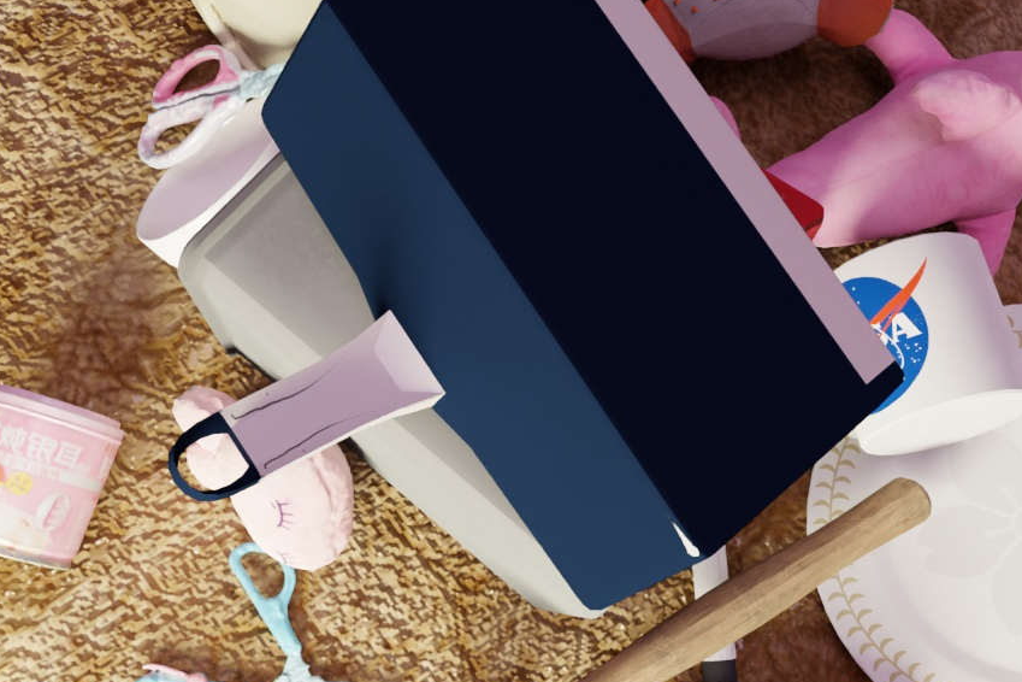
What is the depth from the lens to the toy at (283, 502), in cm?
55.4
